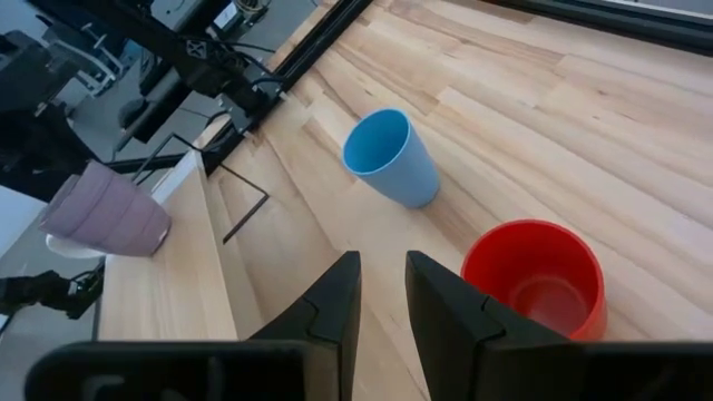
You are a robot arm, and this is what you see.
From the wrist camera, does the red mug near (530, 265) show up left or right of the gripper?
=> right
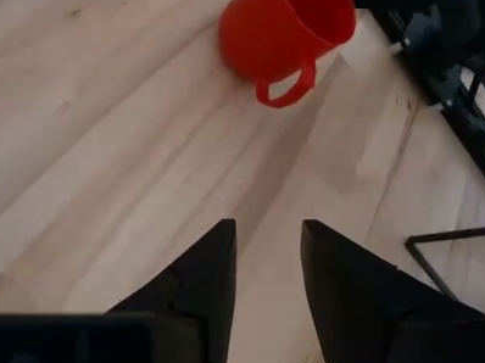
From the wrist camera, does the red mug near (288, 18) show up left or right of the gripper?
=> right
